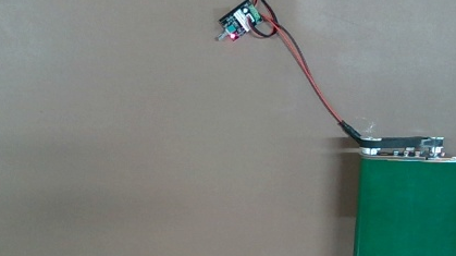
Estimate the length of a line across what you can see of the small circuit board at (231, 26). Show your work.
Real span: about 6.6 cm
Edges: (216, 38), (256, 9)
Span in the image = sqrt((256 - 216)^2 + (38 - 9)^2) = 49 px
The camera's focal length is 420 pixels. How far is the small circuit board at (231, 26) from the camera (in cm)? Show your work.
Distance = focal length * real span / span in the image = 420 * 6.6 / 49 = 56.6 cm
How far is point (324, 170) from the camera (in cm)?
61.0
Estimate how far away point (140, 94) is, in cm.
59.1
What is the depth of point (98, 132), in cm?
59.7
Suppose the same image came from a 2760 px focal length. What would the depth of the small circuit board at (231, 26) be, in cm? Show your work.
Distance = focal length * real span / span in the image = 2760 * 6.6 / 49 = 371.8 cm
